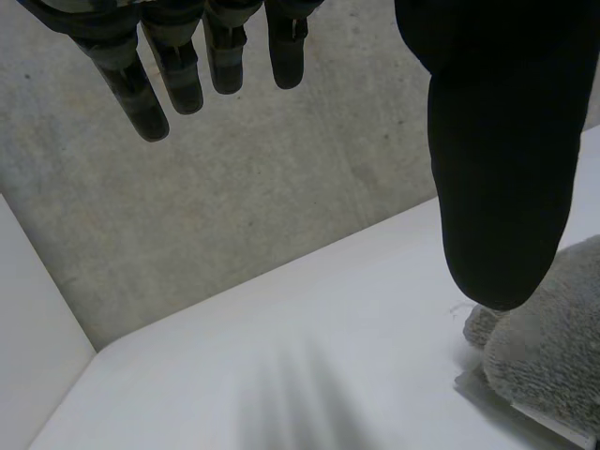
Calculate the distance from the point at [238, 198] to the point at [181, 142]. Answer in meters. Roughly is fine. 0.14 meters
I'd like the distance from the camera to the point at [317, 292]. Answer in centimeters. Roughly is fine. 55 centimeters
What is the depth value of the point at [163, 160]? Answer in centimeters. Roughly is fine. 65 centimeters
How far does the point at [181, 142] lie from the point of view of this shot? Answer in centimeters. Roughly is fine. 65 centimeters
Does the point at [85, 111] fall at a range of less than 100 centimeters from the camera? yep
